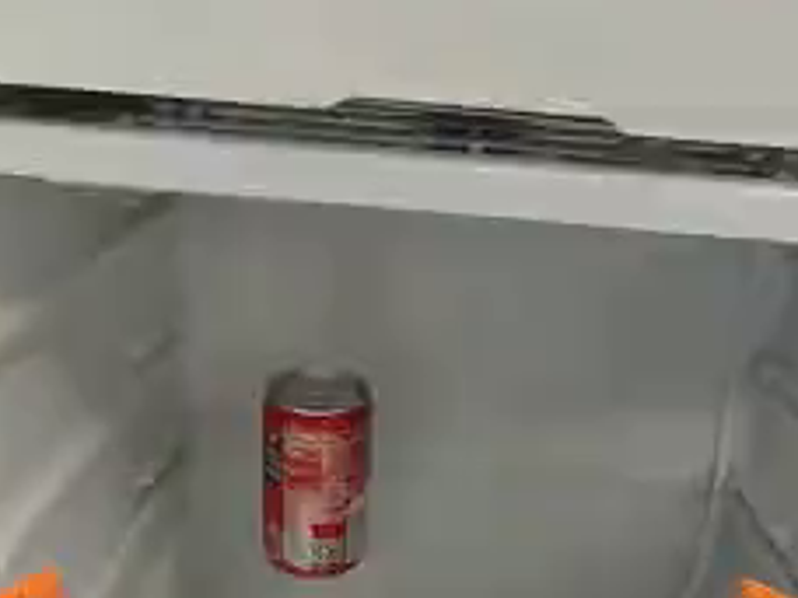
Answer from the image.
What's the span of the red can along its longest direction? About 4.4 in.
To pick up the red can, how wide is it across? I'd put it at 2.1 in.
Estimate the distance from the camera to the red can. The depth is 16.9 in.
